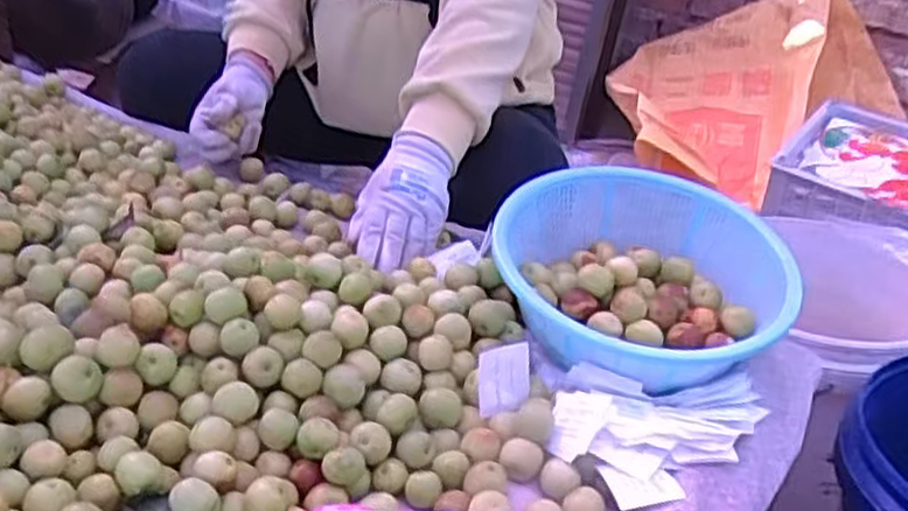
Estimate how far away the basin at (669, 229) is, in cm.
84.9
